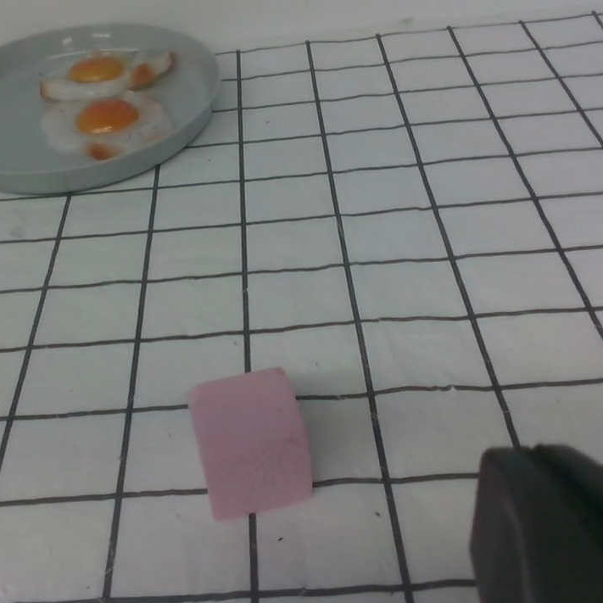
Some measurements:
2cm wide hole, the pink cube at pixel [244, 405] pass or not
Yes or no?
No.
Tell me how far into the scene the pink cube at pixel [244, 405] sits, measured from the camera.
The pink cube at pixel [244, 405] appears at a camera distance of 25.9cm.
